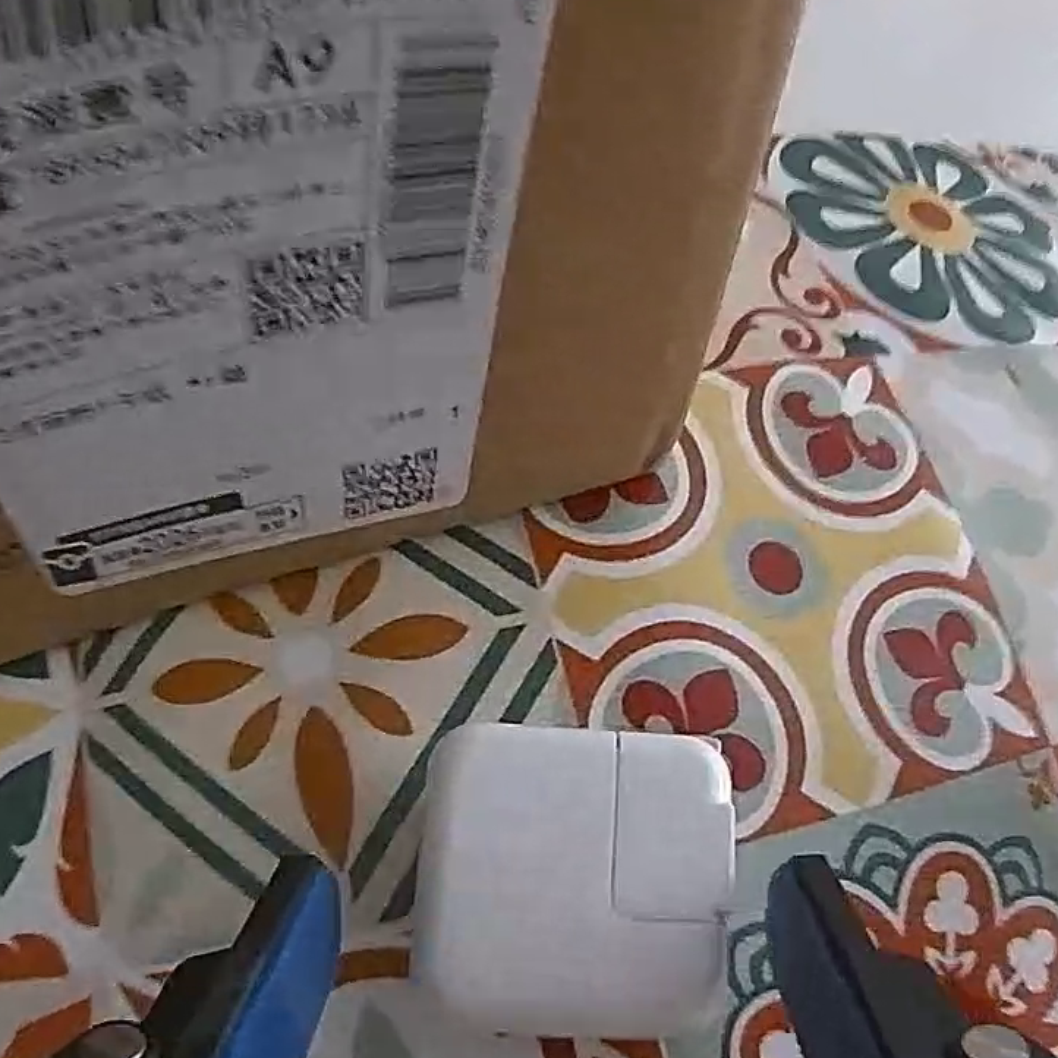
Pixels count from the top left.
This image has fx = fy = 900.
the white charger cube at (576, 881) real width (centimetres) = 4.4
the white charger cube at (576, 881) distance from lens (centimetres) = 11.9
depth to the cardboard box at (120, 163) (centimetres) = 7.4
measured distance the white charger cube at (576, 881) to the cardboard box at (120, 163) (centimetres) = 10.4
